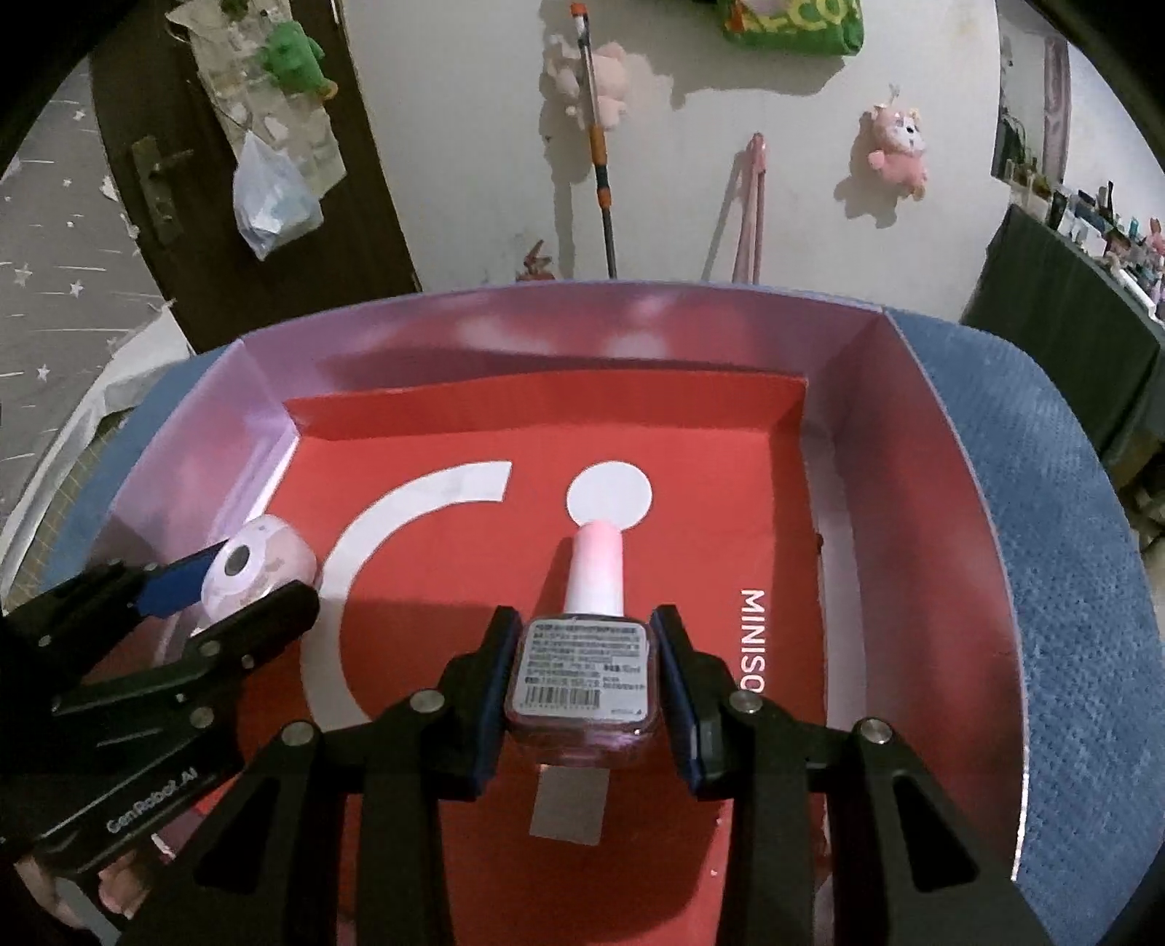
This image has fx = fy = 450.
In this image, is the pink nail-polish bottle narrower than 7.9 cm? Yes.
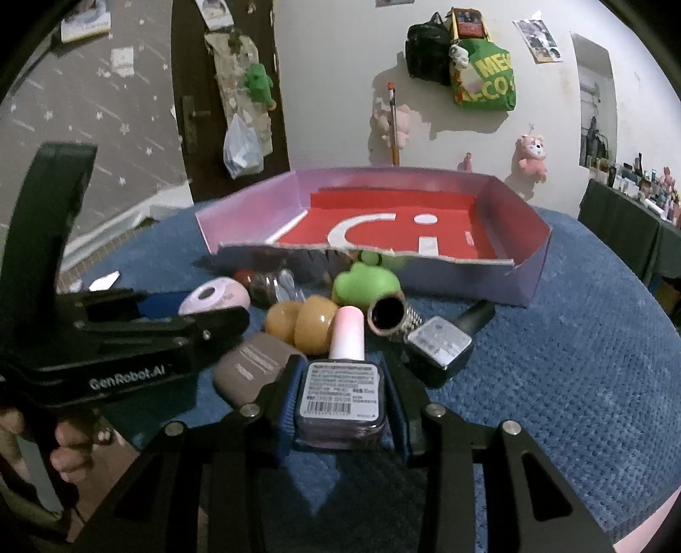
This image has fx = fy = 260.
In this image, is the nail polish bottle at 341,398 narrower than 1 cm? No.
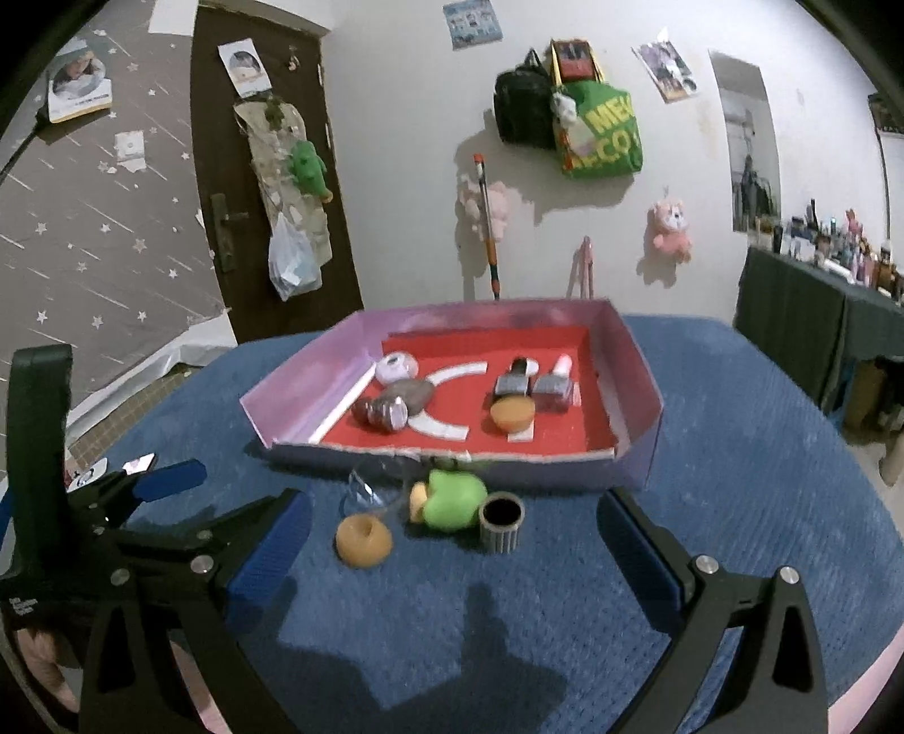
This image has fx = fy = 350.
In this image, is the green toy at 456,493 narrower than 1 cm? No.
